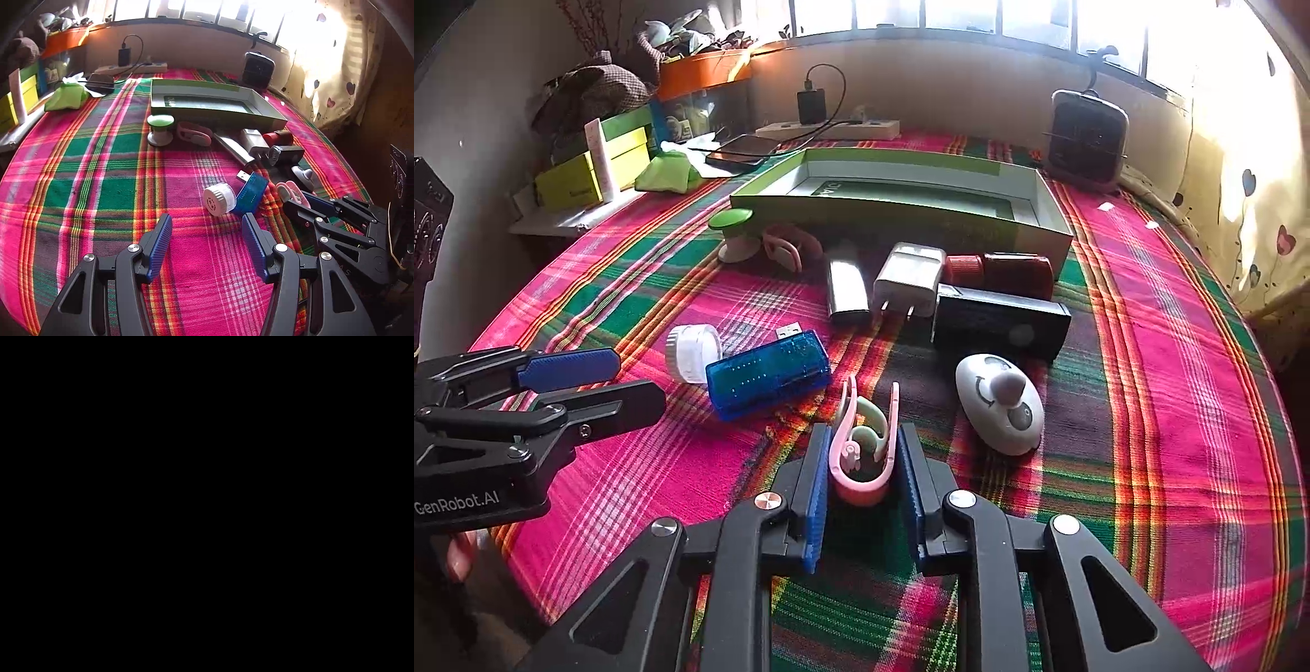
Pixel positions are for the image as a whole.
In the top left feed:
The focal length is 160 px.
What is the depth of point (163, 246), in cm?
9.4
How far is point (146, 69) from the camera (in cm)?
40.6
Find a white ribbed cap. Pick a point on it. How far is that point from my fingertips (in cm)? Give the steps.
Where the fingertips would meet: pixel (206, 216), depth ≈ 13.1 cm
White ribbed cap: pixel (220, 199), depth ≈ 12.7 cm
Ahead = object depth - fingertip depth = 12.7 - 13.1 = -0.4 cm
Right of the fingertips ≈ 1.1 cm
Down from the fingertips ≈ -1.6 cm
Straight-line distance = √(ahead² + right² + down²) = √((-0.4)² + 1.1² + (-1.6)²) = 2.0 cm
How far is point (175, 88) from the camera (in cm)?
29.6
